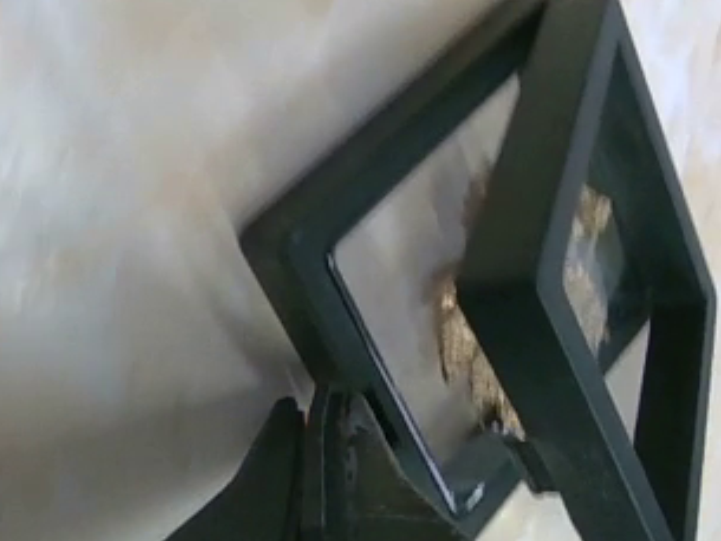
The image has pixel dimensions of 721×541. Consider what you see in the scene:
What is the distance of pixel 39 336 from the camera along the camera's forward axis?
12.4cm

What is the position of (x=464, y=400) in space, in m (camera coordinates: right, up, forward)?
(0.017, -0.022, 0.172)

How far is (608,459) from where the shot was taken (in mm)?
150

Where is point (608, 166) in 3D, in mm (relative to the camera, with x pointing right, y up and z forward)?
(43, 18, 180)

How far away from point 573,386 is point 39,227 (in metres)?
0.073

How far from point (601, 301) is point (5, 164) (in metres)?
0.116

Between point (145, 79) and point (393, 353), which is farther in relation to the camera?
point (393, 353)

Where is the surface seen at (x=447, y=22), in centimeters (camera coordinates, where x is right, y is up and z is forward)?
(1.4, 3.9, 16.4)

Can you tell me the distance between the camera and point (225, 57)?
136mm

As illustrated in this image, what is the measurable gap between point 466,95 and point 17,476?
0.282ft

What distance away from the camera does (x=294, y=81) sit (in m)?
0.144

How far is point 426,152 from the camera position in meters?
0.155

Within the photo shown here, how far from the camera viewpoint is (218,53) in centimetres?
13.5

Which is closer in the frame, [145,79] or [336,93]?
[145,79]

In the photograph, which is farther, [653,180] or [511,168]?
[653,180]

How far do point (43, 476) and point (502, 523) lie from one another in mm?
98

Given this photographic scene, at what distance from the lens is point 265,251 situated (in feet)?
0.459

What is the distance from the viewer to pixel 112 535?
0.135 m

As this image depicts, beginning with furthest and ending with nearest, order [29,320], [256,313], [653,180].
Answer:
[653,180] → [256,313] → [29,320]

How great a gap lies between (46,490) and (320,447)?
0.036 meters

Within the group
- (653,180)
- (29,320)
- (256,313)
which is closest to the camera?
(29,320)

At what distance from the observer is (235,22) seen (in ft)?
0.446
